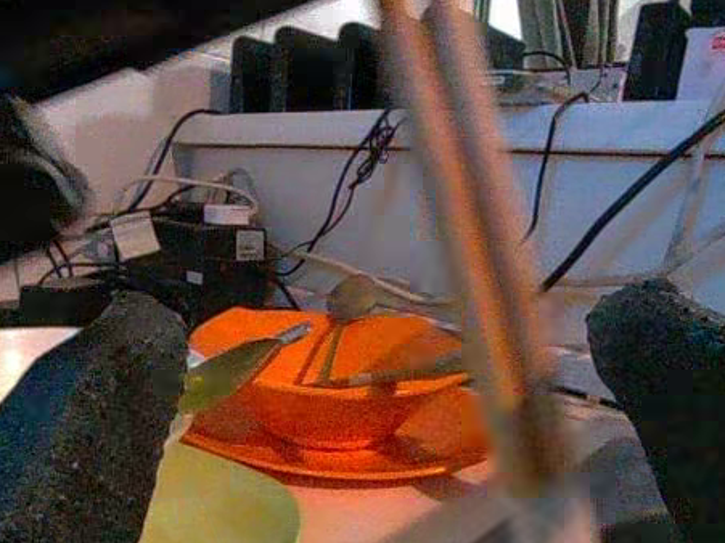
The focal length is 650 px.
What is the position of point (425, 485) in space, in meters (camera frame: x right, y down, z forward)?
(0.034, 0.117, 0.355)

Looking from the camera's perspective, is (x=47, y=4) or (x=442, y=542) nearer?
(x=47, y=4)

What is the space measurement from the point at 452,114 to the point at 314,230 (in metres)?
0.60

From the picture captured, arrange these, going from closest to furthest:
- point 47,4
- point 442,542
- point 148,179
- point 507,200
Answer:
point 47,4
point 507,200
point 442,542
point 148,179

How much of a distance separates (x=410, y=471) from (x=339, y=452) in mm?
50

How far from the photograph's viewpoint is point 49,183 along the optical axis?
3.34 inches

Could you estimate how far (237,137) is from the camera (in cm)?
74.9

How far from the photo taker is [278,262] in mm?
711

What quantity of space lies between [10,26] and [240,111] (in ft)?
2.50

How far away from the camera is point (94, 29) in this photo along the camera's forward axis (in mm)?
78

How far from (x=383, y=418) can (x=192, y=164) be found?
0.57m

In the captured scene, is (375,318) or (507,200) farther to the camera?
(375,318)

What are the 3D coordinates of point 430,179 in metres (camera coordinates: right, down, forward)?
(0.009, -0.013, 0.090)

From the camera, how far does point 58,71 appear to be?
0.08 meters

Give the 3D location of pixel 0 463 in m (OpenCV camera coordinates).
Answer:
(-0.035, 0.018, 0.062)

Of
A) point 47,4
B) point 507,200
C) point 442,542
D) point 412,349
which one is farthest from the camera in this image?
point 412,349

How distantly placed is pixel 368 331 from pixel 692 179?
0.24m

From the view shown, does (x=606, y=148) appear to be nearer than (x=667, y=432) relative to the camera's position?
No

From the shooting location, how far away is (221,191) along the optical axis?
0.78 meters

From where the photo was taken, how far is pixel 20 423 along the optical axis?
2.62 inches

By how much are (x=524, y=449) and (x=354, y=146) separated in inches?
21.66

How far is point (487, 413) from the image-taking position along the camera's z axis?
0.10 m

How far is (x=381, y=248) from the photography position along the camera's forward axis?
2.052 feet
